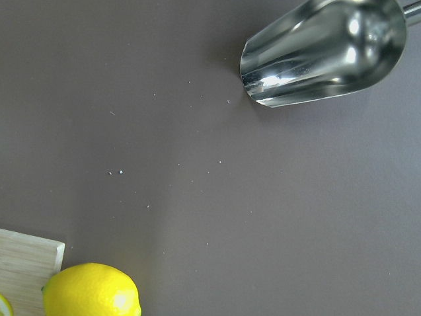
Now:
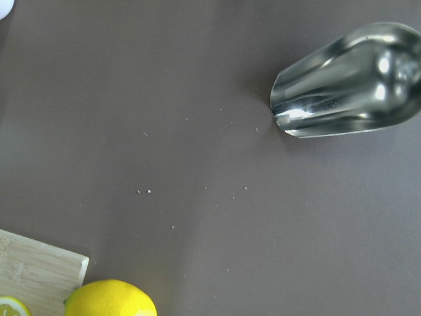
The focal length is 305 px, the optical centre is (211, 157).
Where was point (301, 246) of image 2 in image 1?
[278, 215]
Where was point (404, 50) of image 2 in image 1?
[374, 10]
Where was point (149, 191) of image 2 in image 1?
[121, 171]
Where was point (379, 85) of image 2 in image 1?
[350, 48]
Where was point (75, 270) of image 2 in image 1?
[51, 257]
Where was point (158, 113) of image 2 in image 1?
[124, 89]
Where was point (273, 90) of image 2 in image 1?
[243, 58]
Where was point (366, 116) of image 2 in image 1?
[338, 80]
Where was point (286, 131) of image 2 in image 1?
[258, 101]
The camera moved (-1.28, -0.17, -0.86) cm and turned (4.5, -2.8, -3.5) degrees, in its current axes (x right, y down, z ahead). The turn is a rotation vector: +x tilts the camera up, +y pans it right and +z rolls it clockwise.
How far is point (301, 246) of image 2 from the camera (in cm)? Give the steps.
Same point in image 1: (278, 215)
Lens distortion: small
Without the rotation = (278, 215) rotated by (-4.5, 2.8, 3.5) degrees = (291, 246)
Parallax in x = 291 - 301 = -10 px
Pixels from centre = 291 - 211 = 80 px
Depth = (focal length * move right - pixels from centre * move ahead) / parallax = (305 * (-1.28) - 80 * (-0.86)) / (-10) = (-390.4 - (-68.8)) / (-10) = -321.6 / (-10) = 32.2 cm
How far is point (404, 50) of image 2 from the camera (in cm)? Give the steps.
Same point in image 1: (374, 10)
Lens distortion: small
Without the rotation = (374, 10) rotated by (-4.5, 2.8, 3.5) degrees = (396, 45)
Parallax in x = 396 - 404 = -8 px, too small to triangulate
Estimated depth ≈ 28.9 cm
